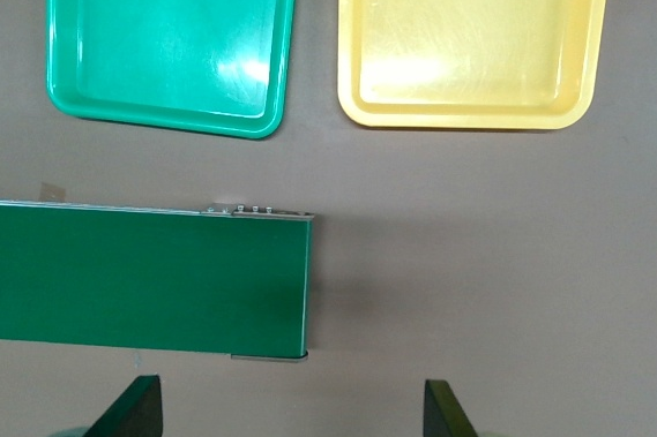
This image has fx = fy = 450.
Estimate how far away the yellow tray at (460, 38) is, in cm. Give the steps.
Real size ~ 26.4 cm
Edge pixels: (340, 39), (599, 39)
Size in the image = 599 - 340 = 259 px
Distance = focal length * real size / size in the image = 450 * 26.4 / 259 = 45.9 cm
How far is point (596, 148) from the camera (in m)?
0.49
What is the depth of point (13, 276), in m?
0.47
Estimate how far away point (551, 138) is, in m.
0.49
